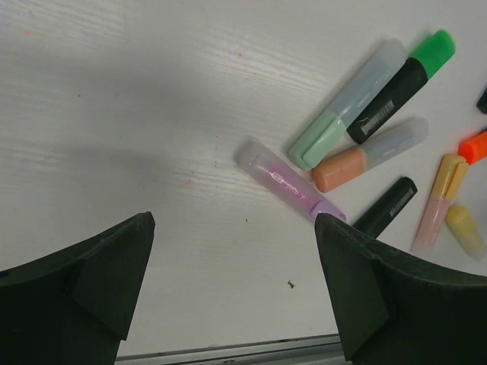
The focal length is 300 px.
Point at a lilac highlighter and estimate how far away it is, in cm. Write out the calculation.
Position in the image: (285, 183)
Opposite edges: (280, 199), (299, 175)
Apparent span = sqrt((299 - 280)**2 + (199 - 175)**2) = 31 px
Physical span ~ 2.3 cm
Distance from the camera = focal length * physical span / apparent span = 300 * 2.3 / 31 = 22.3 cm
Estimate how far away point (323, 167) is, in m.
0.232
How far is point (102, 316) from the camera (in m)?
0.099
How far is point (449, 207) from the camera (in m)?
0.332
